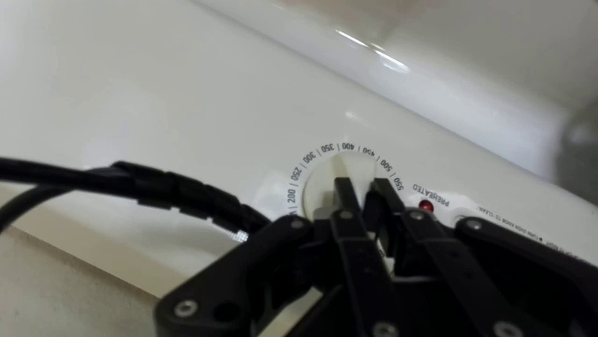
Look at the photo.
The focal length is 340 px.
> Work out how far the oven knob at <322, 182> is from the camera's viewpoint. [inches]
7.4 in
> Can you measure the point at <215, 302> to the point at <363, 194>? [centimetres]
11.7 cm
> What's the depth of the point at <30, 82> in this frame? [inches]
7.1 in
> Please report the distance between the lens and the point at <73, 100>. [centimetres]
18.2 cm
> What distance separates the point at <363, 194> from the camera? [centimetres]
18.6 cm
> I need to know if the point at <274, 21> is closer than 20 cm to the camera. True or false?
false
